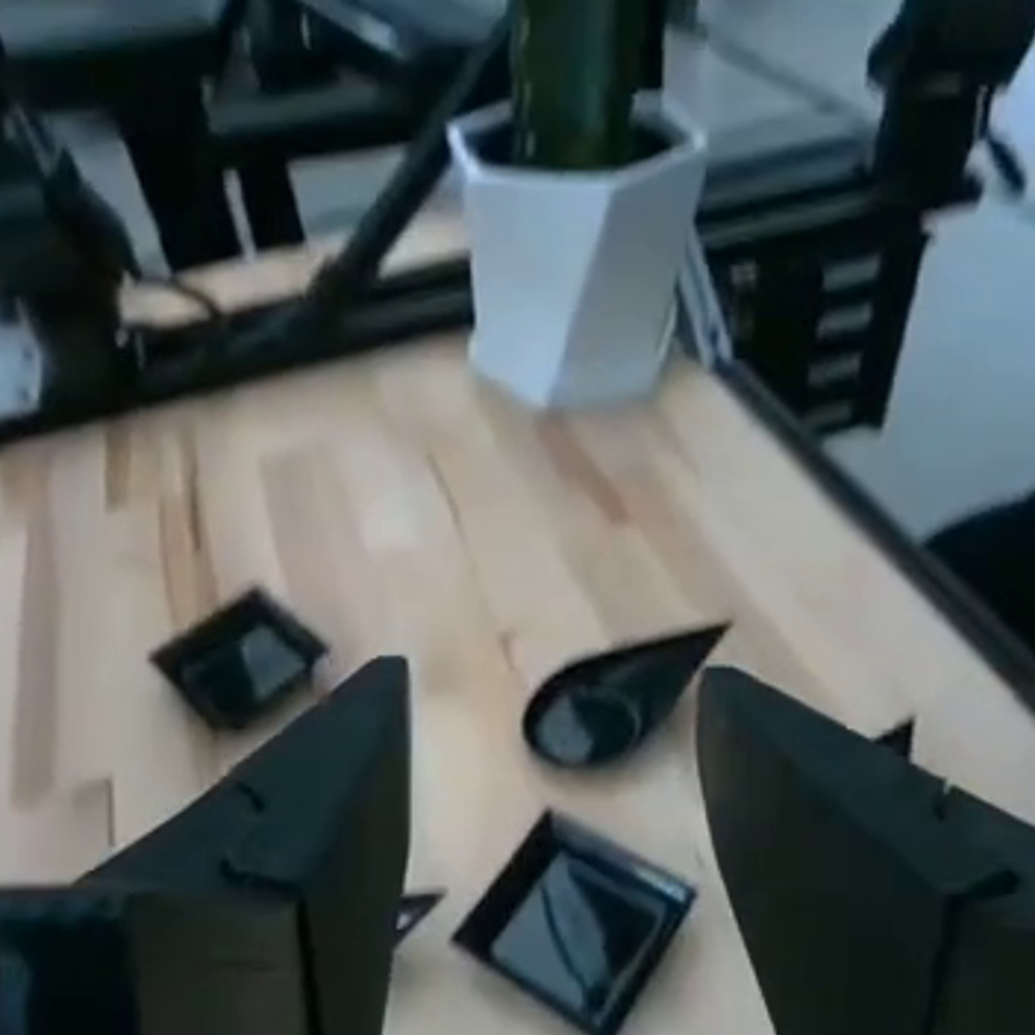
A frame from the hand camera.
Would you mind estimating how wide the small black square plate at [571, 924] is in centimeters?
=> I'd say 5.9 cm.
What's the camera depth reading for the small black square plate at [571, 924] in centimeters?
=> The camera is 32.6 cm from the small black square plate at [571, 924].
